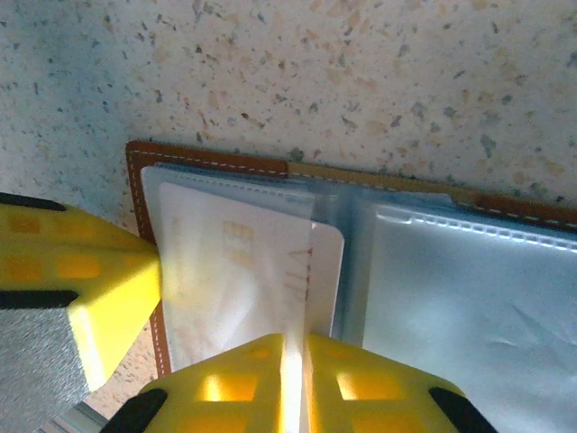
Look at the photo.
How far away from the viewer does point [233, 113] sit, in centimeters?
9.3 centimeters
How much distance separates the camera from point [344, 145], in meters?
0.083 meters
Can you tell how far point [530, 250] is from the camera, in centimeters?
6.5 centimeters
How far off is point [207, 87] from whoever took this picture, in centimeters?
9.4 centimeters
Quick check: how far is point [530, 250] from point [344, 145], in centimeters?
4.3 centimeters
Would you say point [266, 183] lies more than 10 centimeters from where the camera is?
No
